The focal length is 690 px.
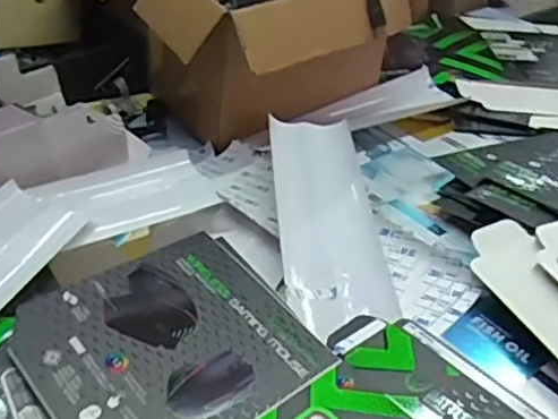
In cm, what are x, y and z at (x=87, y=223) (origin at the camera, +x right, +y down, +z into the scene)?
(-15.9, 1.2, 56.8)

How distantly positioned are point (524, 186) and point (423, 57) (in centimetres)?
33.6

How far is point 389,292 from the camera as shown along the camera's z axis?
56.5cm

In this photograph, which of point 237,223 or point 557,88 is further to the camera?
point 557,88

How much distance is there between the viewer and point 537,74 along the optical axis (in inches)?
36.14

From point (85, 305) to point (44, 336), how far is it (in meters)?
0.038

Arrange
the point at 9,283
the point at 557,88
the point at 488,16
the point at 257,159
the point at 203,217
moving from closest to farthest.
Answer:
1. the point at 9,283
2. the point at 203,217
3. the point at 257,159
4. the point at 557,88
5. the point at 488,16

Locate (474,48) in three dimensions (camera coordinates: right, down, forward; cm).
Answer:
(26.8, -22.1, 94.9)

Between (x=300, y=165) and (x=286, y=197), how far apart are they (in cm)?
3.9

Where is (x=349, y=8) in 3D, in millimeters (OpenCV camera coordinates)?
(69, -199, 682)

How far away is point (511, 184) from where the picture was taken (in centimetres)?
64.3

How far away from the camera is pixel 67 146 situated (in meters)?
0.616

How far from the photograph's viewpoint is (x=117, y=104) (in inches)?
31.75

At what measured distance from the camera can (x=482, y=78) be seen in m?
0.877

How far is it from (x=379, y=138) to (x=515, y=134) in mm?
160

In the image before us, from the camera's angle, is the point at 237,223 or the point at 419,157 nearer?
the point at 237,223

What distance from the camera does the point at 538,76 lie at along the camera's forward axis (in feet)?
3.003

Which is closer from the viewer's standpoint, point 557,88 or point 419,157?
point 419,157

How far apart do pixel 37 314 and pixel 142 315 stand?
0.069 metres

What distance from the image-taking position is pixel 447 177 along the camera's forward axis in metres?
0.687

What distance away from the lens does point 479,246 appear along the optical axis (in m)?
0.577

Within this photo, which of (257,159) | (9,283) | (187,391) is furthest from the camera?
(257,159)

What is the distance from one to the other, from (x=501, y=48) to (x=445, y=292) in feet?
1.706
